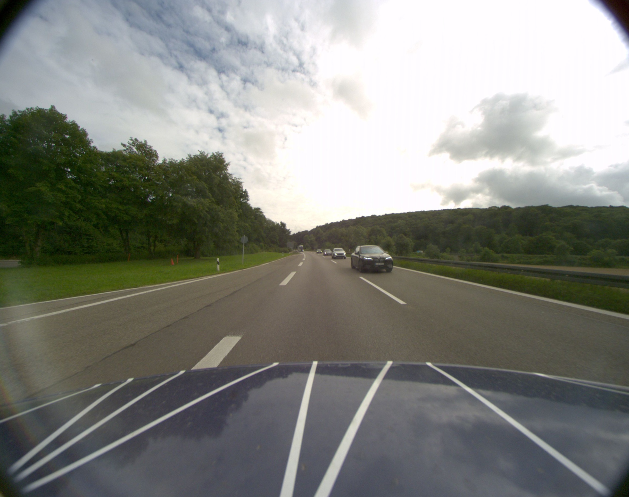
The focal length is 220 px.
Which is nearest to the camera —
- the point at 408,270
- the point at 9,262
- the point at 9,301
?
the point at 9,301

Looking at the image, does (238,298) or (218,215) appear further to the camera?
(218,215)

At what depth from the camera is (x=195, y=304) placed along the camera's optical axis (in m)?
7.10

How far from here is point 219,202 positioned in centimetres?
3074

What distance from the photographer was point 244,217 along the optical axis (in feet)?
151

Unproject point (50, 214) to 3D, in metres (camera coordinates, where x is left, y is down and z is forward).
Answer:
(24.62, -3.39, 20.48)

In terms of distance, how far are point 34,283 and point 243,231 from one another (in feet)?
108

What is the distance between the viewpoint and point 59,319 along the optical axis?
18.9ft

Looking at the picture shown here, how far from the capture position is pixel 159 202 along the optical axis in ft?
83.2

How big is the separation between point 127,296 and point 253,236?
52.1m

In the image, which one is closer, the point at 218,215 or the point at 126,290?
the point at 126,290

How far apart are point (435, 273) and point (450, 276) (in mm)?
1335

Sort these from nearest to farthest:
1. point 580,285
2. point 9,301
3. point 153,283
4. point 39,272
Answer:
point 580,285 → point 9,301 → point 153,283 → point 39,272

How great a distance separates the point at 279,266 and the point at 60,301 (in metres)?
15.7

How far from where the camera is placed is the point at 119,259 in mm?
27012

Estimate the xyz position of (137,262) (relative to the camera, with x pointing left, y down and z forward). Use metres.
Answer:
(20.31, 1.34, 25.21)

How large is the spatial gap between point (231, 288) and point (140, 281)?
19.9 ft

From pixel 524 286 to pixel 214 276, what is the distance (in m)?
15.2

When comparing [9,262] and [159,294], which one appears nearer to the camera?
[159,294]

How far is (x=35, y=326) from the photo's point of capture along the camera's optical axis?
17.2 feet

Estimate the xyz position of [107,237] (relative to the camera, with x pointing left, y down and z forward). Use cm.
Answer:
(4035, -268, 4276)

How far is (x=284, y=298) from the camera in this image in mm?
7658

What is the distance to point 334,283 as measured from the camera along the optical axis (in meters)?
10.5
